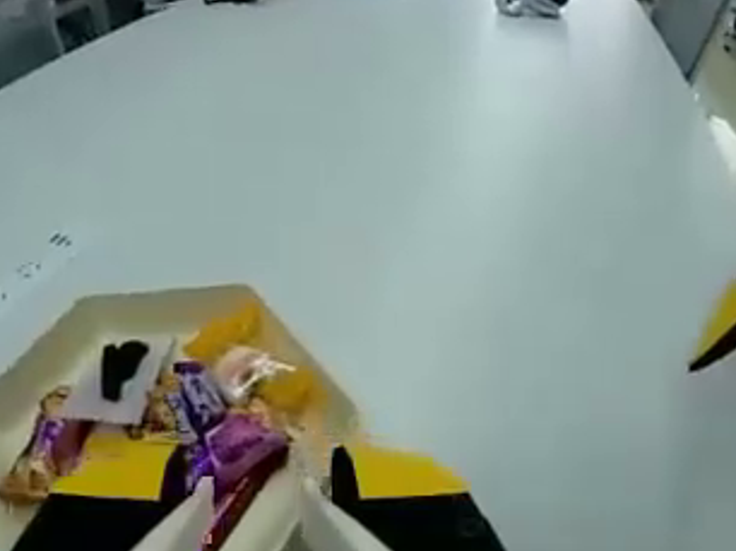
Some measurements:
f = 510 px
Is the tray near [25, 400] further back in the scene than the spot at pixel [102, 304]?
no
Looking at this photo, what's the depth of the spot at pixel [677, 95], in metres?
0.593 m
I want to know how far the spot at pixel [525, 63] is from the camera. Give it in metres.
0.662 m
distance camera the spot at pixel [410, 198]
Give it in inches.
16.5 in
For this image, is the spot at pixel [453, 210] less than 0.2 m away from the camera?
no
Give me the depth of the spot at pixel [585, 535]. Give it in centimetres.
21.2 cm
